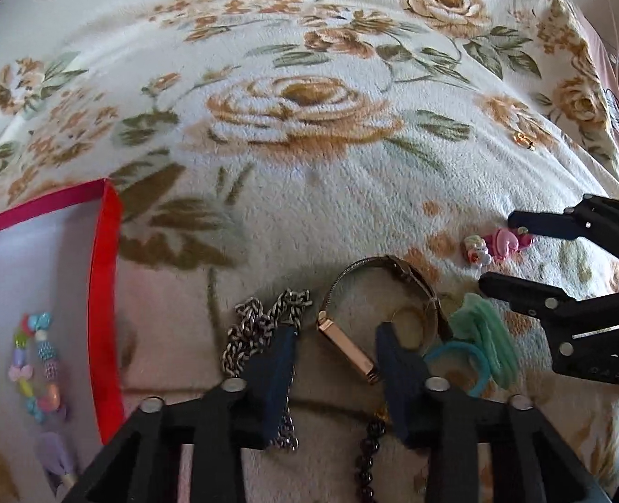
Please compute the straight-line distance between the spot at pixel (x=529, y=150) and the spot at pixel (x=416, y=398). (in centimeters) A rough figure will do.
Looks like 29 centimeters.

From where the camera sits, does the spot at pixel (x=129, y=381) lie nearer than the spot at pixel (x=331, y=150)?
Yes

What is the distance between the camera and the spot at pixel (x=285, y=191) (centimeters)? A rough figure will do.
The depth is 16 centimeters.

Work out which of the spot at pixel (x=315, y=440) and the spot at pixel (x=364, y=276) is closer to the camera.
The spot at pixel (x=315, y=440), by the look of it.

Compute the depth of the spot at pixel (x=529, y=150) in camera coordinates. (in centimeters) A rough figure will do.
22 centimeters, roughly.

